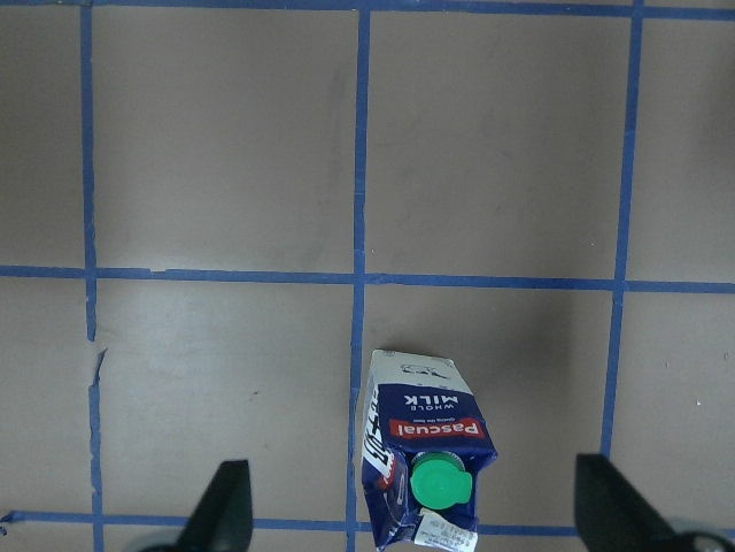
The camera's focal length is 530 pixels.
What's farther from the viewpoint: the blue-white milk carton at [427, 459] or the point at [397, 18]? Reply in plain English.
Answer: When the blue-white milk carton at [427, 459] and the point at [397, 18] are compared by camera distance, the farther is the point at [397, 18].
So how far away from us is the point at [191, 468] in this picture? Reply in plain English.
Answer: The distance between the camera and the point at [191, 468] comes out to 19.9 inches.
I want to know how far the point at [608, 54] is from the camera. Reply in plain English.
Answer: In camera coordinates, the point at [608, 54] has a depth of 18.1 inches.
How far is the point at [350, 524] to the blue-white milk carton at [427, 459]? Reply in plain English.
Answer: Between the point at [350, 524] and the blue-white milk carton at [427, 459], the distance is 9.8 inches.
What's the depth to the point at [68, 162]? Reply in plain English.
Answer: The point at [68, 162] sits 18.7 inches from the camera.
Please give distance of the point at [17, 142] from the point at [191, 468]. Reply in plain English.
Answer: The distance of the point at [17, 142] from the point at [191, 468] is about 13.2 inches.
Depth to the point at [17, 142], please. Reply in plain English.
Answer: The picture puts the point at [17, 142] at a depth of 18.6 inches.
